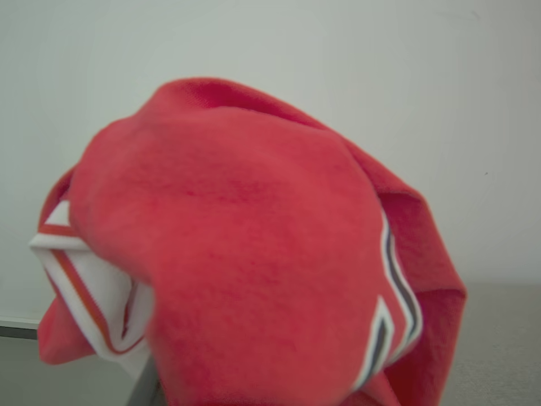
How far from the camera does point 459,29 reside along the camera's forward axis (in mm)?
542

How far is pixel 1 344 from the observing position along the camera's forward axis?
648 mm

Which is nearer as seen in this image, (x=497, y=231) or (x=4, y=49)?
(x=4, y=49)

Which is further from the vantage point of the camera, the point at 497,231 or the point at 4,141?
the point at 497,231

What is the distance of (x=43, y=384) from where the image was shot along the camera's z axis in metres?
0.568

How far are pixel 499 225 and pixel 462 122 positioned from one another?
25.7cm

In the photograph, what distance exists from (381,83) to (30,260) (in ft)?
2.903

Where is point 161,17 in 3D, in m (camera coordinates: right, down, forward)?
(-0.201, -0.341, 0.501)

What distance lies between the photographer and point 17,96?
511 millimetres

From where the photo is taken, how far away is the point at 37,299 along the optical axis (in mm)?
630

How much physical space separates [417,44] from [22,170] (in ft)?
2.774

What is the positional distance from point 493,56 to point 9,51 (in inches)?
36.75

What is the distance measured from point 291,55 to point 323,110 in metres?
0.116

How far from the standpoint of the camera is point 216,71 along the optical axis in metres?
0.531

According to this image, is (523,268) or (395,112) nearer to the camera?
(395,112)

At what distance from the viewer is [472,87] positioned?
22.47 inches

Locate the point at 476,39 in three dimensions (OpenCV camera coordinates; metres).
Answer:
(0.376, -0.299, 0.549)

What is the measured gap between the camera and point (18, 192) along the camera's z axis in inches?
21.93

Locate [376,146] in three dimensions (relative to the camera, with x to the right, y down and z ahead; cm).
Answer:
(20.9, -11.2, 59.0)

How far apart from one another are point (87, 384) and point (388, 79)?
0.965 m

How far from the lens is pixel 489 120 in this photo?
589mm
